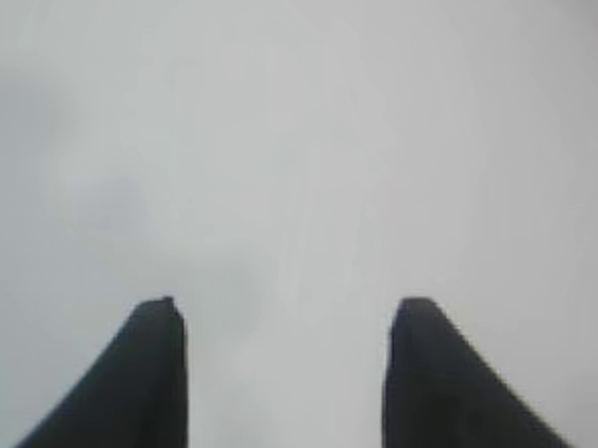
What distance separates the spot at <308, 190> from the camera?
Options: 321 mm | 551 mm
321 mm
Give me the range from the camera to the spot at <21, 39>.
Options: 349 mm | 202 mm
349 mm
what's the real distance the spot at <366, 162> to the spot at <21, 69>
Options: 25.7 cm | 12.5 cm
12.5 cm
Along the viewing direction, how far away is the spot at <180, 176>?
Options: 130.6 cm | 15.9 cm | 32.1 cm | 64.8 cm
32.1 cm
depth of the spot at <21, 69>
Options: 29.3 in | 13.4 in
13.4 in
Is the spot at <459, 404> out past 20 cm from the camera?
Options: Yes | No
No
